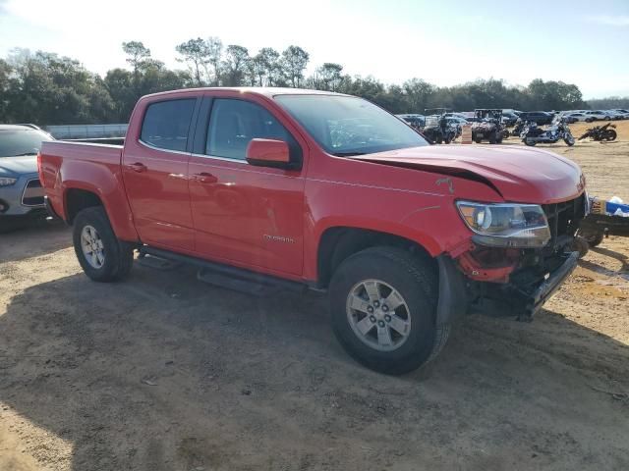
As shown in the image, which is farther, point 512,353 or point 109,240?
point 109,240

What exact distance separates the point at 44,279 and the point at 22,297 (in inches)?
25.5

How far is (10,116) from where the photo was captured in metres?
46.1

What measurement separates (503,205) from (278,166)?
1581 millimetres

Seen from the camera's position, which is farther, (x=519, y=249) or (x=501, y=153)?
(x=501, y=153)

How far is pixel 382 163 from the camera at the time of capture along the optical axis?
11.3ft

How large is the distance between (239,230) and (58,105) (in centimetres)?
5253

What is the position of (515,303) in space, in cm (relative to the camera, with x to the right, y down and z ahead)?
(124, 42, 318)

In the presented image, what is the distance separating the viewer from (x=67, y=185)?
18.5ft

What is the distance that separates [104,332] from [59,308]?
0.90 m

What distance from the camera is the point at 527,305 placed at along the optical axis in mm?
3119

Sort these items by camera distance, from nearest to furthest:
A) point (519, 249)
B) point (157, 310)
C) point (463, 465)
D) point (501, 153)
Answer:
point (463, 465)
point (519, 249)
point (501, 153)
point (157, 310)

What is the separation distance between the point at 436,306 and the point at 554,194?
101cm

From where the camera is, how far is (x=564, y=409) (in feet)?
10.3

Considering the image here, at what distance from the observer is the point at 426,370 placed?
3.64m

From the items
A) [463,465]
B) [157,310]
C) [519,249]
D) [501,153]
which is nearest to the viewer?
[463,465]

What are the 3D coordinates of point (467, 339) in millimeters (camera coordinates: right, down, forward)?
(1224, 831, 4129)

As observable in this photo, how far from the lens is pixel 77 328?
15.0 feet

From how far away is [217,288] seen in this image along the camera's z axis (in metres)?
5.47

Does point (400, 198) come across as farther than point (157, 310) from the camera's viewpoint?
No

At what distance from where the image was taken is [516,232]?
301 centimetres

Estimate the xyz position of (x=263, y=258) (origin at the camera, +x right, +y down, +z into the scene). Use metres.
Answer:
(-0.40, 0.18, 4.08)

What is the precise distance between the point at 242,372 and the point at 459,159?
2.12 m
